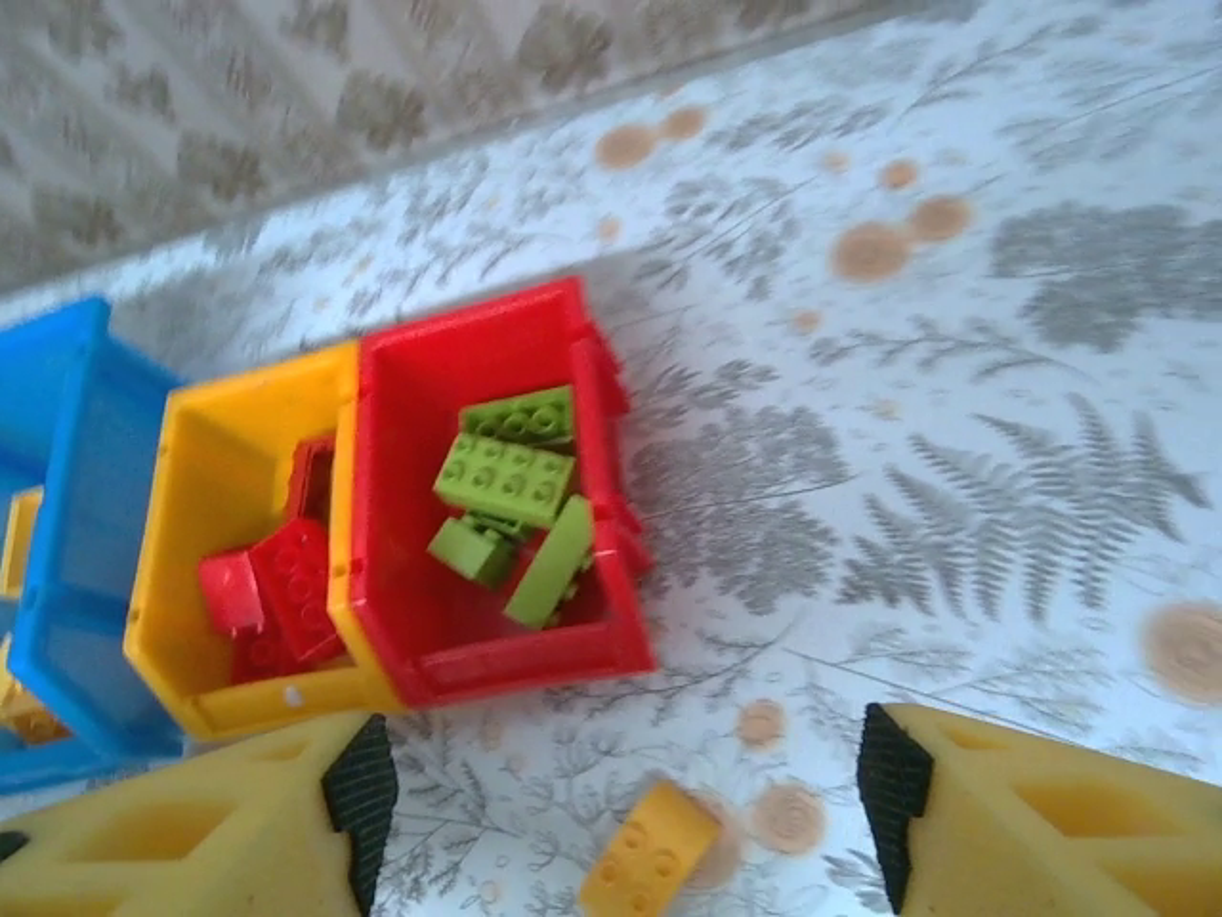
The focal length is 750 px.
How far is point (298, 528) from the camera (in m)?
0.371
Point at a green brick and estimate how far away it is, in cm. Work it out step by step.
Pixel: (499, 478)
Edges: (493, 515), (513, 445)
Size in pixels = √((513 - 493)² + (515 - 445)²) = 73 px
True size ≈ 3.5 cm
Depth = focal length · true size / size in pixels = 750 · 3.5 / 73 = 36.0 cm
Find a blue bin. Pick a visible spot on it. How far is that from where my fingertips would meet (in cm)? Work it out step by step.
Where the fingertips would meet: pixel (626, 742), depth ≈ 9.3 cm
Blue bin: pixel (83, 400), depth ≈ 37.5 cm
Forward = object depth - fingertip depth = 37.5 - 9.3 = 28.2 cm
Right of the fingertips ≈ -27.2 cm
Down from the fingertips ≈ -6.5 cm
Total distance = √(forward² + right² + down²) = √(28.2² + (-27.2)² + (-6.5)²) = 39.7 cm
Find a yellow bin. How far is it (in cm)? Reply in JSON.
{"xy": [231, 430], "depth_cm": 42.4}
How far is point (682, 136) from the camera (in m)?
0.476
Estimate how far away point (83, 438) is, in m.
0.371
